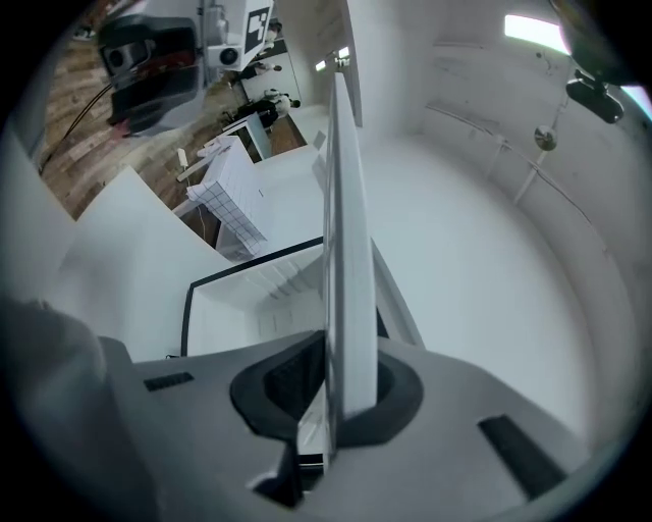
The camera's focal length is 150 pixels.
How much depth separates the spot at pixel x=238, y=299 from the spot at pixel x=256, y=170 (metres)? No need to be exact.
0.9 m
